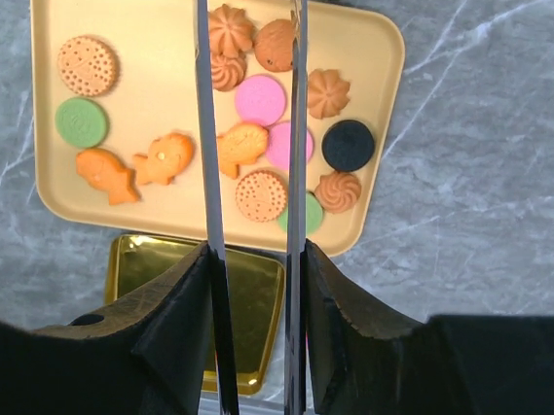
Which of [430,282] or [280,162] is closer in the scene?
[280,162]

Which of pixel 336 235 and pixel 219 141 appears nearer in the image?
pixel 219 141

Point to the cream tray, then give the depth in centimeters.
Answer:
(149, 31), 31.6 centimeters

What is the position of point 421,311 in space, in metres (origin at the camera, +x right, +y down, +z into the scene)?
(0.155, 0.112, 0.414)

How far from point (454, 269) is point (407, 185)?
0.357 feet

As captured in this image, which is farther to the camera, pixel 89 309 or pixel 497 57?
pixel 89 309

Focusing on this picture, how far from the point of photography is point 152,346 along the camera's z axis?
0.07 metres

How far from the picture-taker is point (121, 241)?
37.4 cm

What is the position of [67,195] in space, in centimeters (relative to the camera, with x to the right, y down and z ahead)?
(-20.0, -1.1, 36.1)

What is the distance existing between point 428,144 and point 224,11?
8.43 inches

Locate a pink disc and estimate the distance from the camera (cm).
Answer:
[261,98], 32.9 cm

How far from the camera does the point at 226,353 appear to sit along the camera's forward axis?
0.12 meters

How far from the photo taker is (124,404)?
0.205ft

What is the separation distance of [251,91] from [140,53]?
0.10m

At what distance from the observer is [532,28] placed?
1.065 feet

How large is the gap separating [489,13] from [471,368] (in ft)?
1.24

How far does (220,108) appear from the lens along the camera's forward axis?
1.106 ft

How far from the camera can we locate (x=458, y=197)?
373 millimetres

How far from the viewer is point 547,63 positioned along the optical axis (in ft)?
1.10
